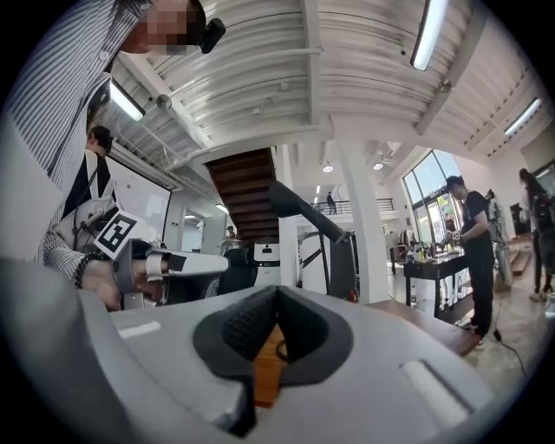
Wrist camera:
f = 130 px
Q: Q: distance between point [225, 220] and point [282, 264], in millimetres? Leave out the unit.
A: 2775
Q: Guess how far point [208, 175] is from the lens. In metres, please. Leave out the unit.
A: 2.360
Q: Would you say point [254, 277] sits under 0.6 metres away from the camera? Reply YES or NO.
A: NO.
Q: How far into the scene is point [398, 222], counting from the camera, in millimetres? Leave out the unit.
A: 5758
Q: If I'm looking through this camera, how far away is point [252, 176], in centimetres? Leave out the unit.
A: 229.5
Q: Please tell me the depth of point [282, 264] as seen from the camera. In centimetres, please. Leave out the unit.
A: 142.8
